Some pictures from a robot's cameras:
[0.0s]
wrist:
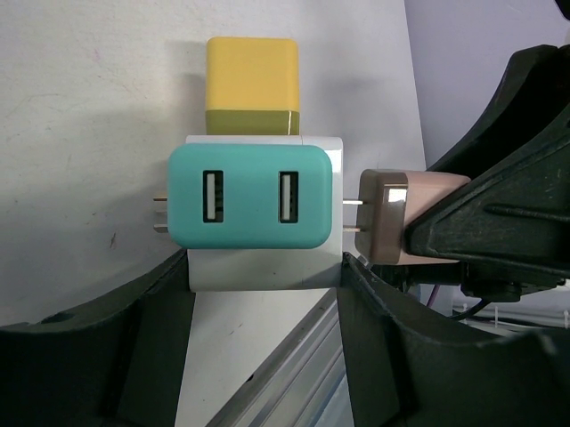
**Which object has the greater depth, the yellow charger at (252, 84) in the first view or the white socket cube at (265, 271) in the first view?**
the yellow charger

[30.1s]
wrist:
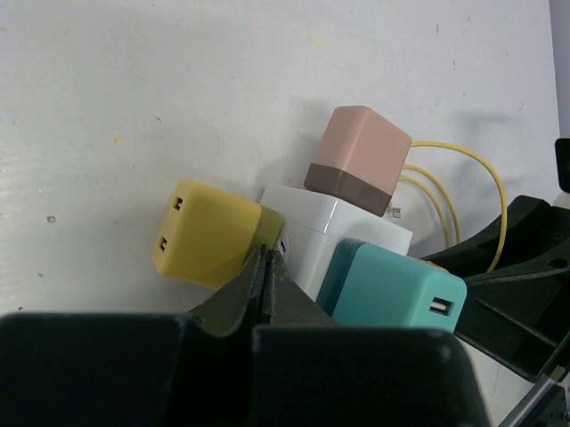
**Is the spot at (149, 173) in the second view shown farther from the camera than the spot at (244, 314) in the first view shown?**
no

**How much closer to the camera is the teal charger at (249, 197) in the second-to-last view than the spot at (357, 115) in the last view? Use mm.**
56 mm

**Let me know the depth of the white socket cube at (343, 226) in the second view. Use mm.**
145 mm

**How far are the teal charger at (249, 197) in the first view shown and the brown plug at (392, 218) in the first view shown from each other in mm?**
71 mm

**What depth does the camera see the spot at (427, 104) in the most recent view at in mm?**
299 mm

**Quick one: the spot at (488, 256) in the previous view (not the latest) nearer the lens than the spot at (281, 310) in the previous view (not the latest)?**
yes

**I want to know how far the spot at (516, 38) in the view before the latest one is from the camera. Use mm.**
533 mm

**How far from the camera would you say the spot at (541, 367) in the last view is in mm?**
185 mm

